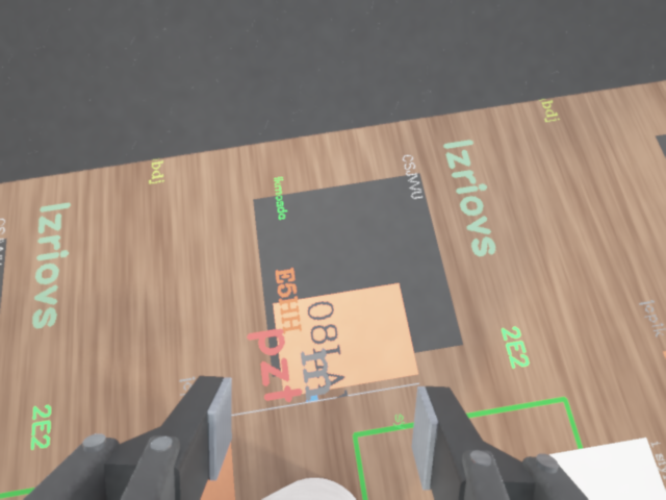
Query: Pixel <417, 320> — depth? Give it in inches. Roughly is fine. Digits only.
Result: 9
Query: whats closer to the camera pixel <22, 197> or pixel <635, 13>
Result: pixel <22, 197>
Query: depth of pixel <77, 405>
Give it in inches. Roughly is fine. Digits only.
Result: 9
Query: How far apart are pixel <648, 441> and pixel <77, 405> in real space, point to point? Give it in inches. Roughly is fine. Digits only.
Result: 11
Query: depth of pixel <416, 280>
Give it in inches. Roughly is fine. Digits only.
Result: 9
